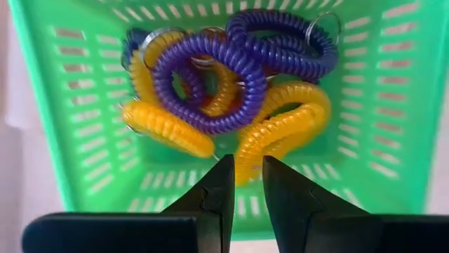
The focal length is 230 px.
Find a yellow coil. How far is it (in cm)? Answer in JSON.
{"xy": [147, 118], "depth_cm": 9.8}
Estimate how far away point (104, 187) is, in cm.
11.4
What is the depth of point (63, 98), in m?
0.093
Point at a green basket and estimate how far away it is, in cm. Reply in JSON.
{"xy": [123, 174], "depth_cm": 12.8}
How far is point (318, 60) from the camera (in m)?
0.111
